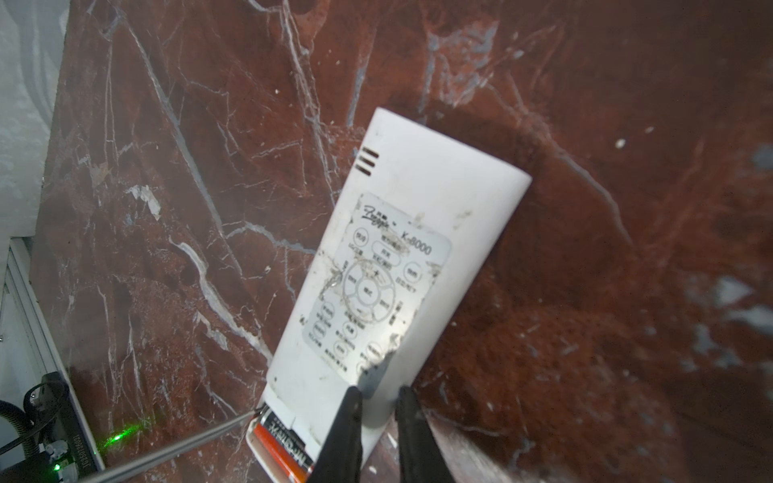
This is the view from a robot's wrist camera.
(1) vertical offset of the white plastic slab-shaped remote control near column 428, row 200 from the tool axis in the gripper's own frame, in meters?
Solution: up 0.061 m
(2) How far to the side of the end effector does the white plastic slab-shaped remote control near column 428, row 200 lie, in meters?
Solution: right 0.017 m
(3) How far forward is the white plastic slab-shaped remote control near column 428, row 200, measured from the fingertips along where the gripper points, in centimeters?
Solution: ~1.7 cm
